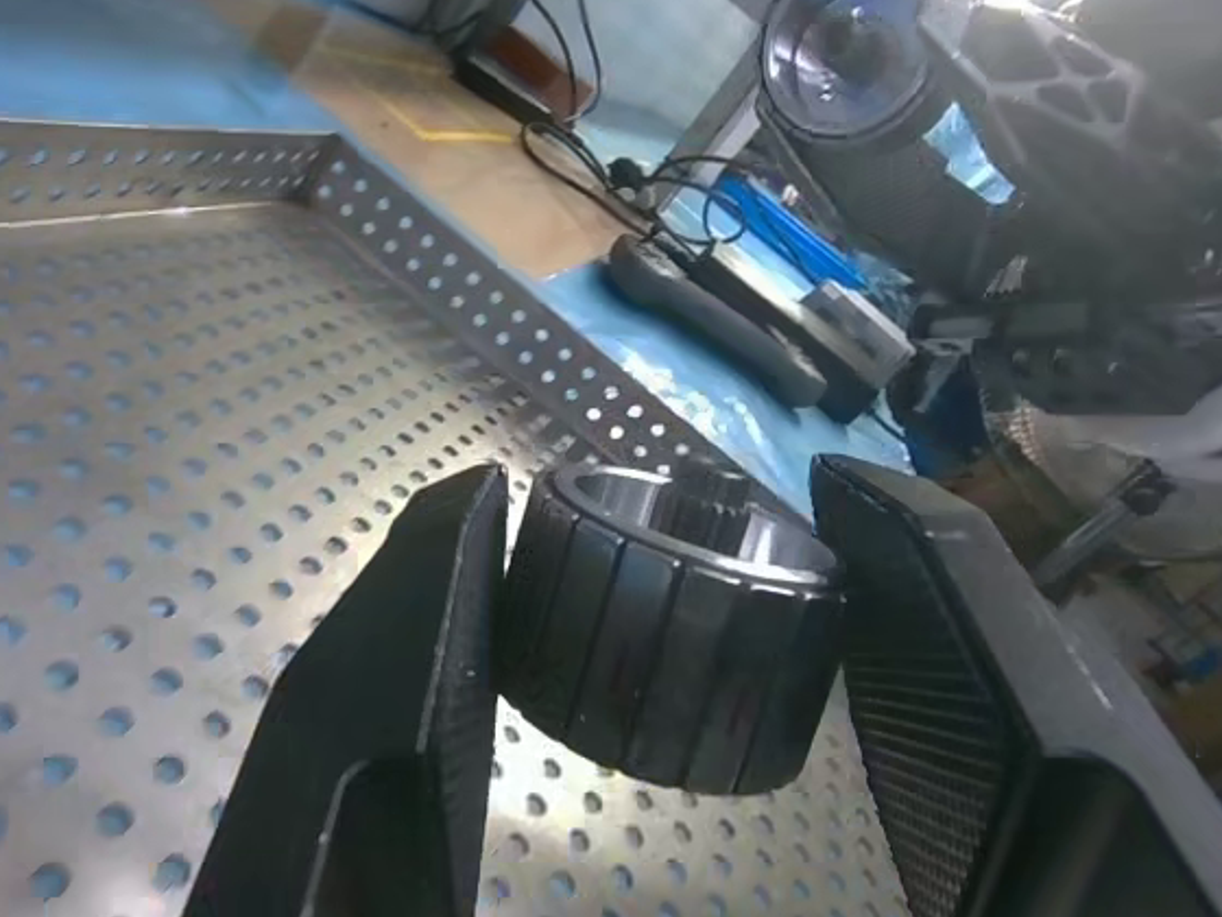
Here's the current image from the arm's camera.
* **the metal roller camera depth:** 79 millimeters
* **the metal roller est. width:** 34 millimeters
